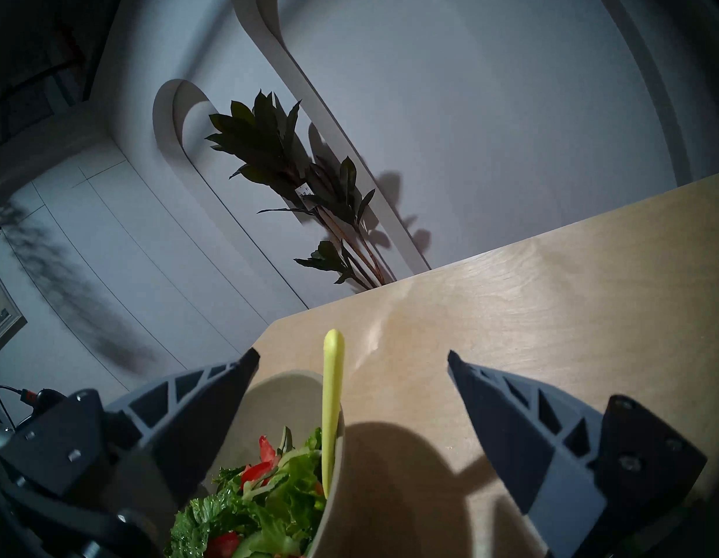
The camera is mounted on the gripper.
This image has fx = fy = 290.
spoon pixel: (332, 397)
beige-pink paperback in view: no
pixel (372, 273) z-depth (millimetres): 1744
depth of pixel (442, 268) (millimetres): 437
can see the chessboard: no
